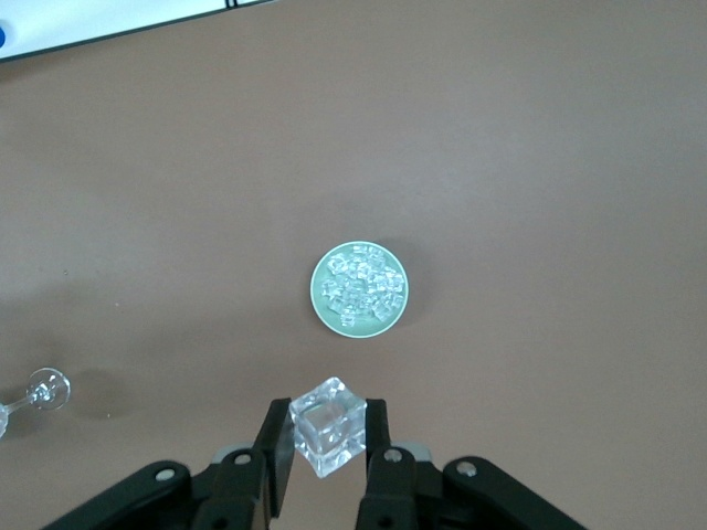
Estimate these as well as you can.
3D dist the spot at 466,158 to the spot at 386,286: 22.1 cm
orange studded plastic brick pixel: no orange studded plastic brick in this image
less depth (the spot at 504,513 vs the spot at 372,94): the spot at 504,513
bowl in view: yep
